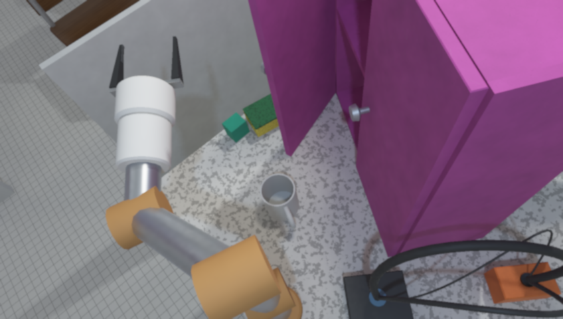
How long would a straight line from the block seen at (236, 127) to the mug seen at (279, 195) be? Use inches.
7.3 inches
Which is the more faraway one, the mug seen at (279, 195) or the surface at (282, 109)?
the mug seen at (279, 195)
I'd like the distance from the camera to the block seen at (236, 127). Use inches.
33.7 inches
